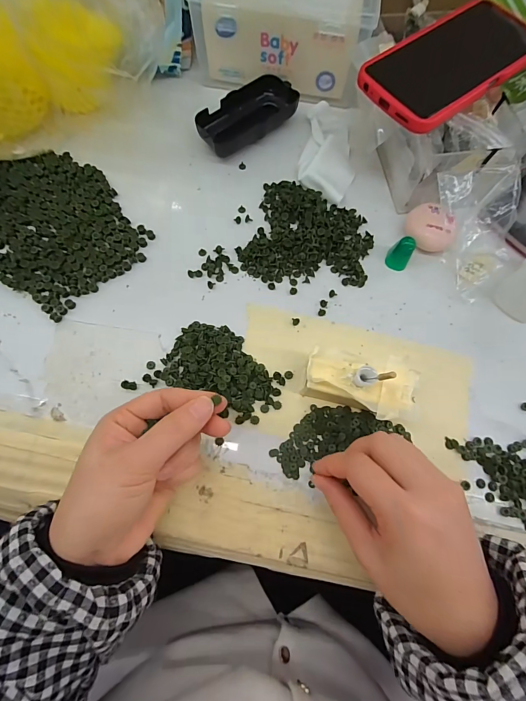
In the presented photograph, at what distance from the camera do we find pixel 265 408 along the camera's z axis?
0.275 m

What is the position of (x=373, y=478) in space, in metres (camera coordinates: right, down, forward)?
(0.067, 0.078, 0.202)

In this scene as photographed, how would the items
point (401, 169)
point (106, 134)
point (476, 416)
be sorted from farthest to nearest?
point (106, 134) → point (401, 169) → point (476, 416)

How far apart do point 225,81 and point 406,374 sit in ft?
1.238

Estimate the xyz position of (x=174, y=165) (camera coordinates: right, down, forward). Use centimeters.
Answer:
(-9.3, -19.5, 35.0)

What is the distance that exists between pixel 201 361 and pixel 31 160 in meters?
0.276

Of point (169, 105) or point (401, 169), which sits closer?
point (401, 169)

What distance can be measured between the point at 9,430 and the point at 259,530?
20.9 centimetres

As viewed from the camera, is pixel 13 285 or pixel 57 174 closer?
pixel 13 285

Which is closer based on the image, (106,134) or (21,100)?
(21,100)

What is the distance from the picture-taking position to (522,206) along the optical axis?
33.8 cm

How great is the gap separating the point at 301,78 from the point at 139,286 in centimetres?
28.4

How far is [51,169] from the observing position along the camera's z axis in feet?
1.091

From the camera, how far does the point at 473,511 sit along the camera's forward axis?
25.8cm

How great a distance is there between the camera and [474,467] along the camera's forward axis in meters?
0.266

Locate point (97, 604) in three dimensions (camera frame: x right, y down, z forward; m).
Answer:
(-0.087, 0.134, 0.176)

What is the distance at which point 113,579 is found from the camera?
19.3 cm

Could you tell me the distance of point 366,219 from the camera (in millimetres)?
331

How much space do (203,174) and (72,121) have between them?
150 mm

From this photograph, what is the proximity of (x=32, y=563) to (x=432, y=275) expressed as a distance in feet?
1.178

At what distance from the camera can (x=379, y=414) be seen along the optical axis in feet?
0.797

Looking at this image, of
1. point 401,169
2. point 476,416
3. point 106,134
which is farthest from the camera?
point 106,134

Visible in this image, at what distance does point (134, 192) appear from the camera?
0.332 m
